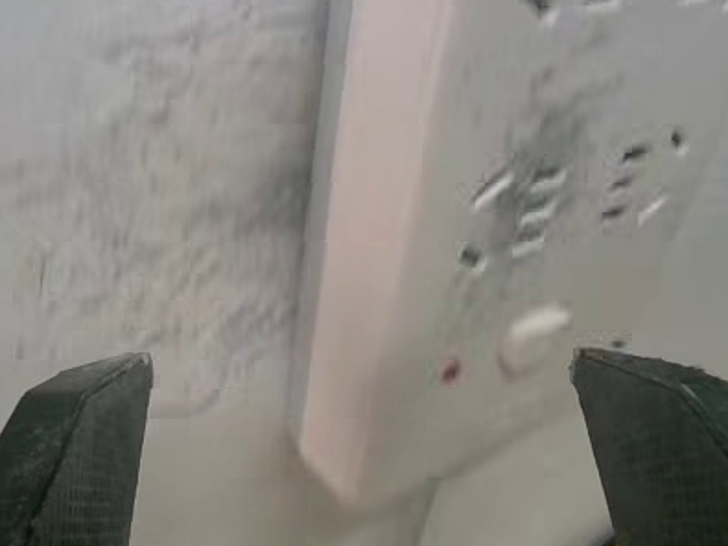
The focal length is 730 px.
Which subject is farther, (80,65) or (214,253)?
(214,253)

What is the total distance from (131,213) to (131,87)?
0.067ft

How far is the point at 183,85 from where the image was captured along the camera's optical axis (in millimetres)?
116

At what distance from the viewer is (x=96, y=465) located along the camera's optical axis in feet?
0.25

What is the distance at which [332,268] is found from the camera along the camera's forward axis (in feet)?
0.43

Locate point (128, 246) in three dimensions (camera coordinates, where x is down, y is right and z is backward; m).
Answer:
(-0.005, -0.040, -0.121)

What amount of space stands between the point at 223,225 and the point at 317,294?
0.85 inches

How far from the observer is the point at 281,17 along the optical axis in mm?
121

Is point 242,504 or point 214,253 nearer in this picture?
point 214,253

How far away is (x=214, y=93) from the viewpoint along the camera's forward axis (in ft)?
0.39

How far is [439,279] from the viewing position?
12.9 cm

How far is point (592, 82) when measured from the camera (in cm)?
12.9

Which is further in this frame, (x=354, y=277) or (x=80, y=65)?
(x=354, y=277)

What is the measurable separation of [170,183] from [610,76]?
0.256ft

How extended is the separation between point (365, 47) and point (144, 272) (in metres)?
0.05

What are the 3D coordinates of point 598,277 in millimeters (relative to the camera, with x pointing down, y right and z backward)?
(1, 52, -166)

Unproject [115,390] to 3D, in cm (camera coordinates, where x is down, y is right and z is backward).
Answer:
(1.4, -3.1, -8.7)

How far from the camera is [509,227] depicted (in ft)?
0.44

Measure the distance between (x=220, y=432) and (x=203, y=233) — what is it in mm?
46

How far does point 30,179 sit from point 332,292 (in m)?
0.06

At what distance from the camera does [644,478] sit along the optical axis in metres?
0.09

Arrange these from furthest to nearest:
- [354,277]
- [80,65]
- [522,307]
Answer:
[522,307] > [354,277] > [80,65]

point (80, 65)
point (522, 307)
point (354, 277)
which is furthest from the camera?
point (522, 307)
